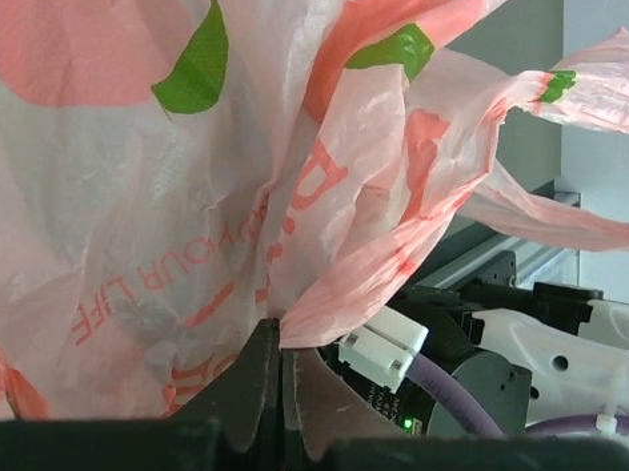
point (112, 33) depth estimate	0.206 meters
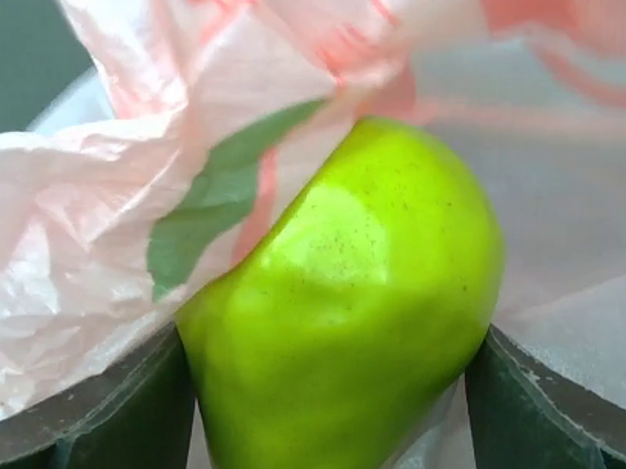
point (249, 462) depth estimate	0.118 meters
